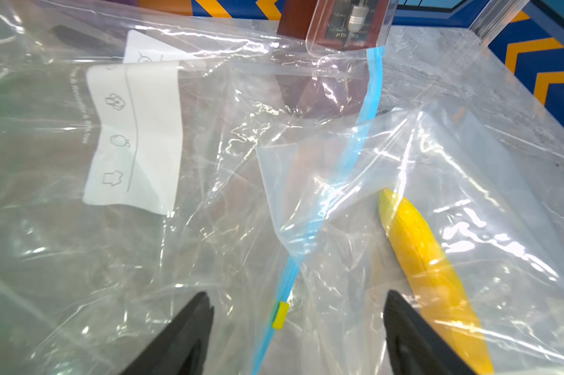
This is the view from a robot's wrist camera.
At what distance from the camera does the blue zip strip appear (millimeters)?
180
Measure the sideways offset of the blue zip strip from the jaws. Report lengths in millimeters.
7 to the left
